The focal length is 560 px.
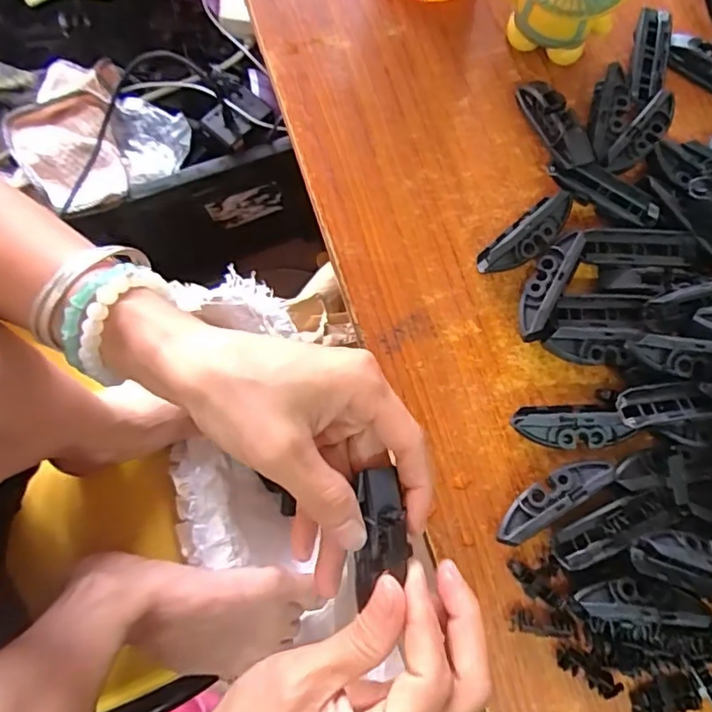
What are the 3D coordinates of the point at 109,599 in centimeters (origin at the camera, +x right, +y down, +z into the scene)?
(-15.9, 15.8, 42.1)

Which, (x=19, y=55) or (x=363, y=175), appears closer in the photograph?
(x=363, y=175)

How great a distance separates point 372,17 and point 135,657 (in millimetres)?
493

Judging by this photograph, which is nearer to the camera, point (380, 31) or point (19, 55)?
point (380, 31)

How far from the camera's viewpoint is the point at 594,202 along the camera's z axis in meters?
0.316

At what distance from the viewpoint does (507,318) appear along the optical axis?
321 millimetres

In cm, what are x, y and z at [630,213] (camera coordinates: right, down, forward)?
(16.8, -8.8, 31.3)

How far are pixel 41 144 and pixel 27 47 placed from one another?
222 mm

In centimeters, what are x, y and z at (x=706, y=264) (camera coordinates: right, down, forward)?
(21.1, -5.5, 30.4)

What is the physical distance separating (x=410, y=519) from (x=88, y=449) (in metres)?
0.278

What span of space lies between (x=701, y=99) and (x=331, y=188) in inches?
10.11

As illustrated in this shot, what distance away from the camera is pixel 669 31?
32.9 centimetres

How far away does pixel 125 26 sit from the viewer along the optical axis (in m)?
0.745

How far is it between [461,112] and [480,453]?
8.41 inches

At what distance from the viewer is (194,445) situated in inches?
20.72

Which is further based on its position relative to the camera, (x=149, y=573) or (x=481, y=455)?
(x=149, y=573)

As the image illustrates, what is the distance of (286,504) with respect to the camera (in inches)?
23.04

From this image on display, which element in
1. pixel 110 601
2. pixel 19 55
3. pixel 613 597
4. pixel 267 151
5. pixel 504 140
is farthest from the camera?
pixel 19 55

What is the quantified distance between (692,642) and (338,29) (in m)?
0.411

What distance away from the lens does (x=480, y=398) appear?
1.035 feet

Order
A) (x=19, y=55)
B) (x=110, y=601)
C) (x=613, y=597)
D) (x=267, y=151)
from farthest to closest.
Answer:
(x=19, y=55) > (x=267, y=151) > (x=110, y=601) > (x=613, y=597)

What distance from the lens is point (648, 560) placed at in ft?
0.900

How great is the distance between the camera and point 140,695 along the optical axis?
491 mm
